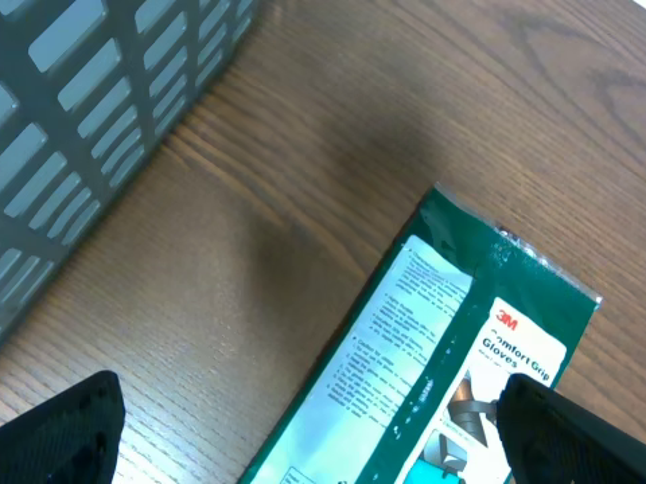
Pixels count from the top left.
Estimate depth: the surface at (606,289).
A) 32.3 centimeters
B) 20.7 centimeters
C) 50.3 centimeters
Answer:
A
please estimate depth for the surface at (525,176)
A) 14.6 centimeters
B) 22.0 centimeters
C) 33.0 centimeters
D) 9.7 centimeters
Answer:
C
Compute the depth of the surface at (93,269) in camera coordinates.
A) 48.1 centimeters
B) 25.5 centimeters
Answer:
B
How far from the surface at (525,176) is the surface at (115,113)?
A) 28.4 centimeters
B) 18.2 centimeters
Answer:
A
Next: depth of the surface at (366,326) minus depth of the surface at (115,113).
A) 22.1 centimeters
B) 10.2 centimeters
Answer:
B
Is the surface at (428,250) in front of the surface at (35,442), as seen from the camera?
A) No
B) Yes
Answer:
A
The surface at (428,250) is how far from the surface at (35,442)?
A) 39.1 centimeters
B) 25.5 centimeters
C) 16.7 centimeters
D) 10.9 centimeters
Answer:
B
